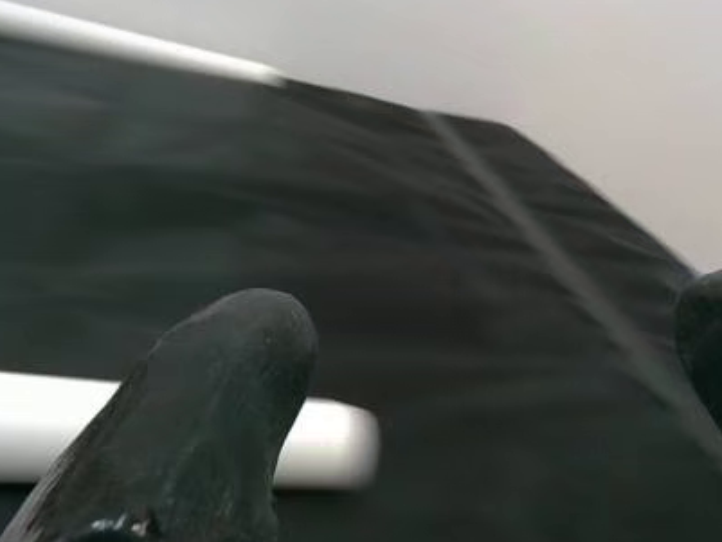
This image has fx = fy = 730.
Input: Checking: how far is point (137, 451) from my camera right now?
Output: 0.064 meters
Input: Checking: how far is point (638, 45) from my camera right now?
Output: 0.748 meters
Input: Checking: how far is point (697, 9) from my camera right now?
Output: 0.737 meters
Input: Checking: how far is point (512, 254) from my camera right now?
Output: 0.447 meters
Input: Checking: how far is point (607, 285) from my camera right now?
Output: 0.438 meters
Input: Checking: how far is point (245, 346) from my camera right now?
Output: 0.079 meters
